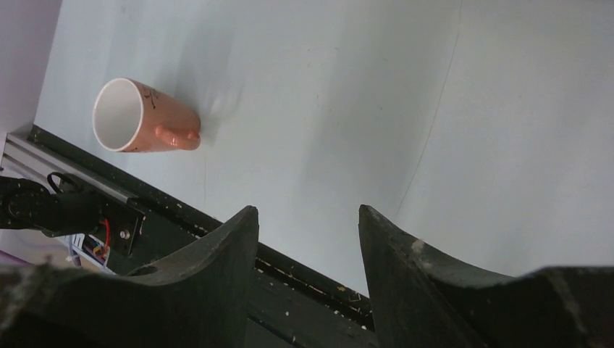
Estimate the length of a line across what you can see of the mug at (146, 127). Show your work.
Real size ≈ 7.3 cm
Opposite edges: (146, 85), (146, 151)
Size in the image = 151 - 85 = 66 px
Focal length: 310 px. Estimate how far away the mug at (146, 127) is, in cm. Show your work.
Depth = focal length × real size / size in the image = 310 × 7.3 / 66 = 34.3 cm
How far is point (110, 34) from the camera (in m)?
0.502
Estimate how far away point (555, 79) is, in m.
0.268
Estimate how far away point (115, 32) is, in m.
0.498
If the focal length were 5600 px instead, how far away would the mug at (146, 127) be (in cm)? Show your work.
Depth = focal length × real size / size in the image = 5600 × 7.3 / 66 = 619.4 cm
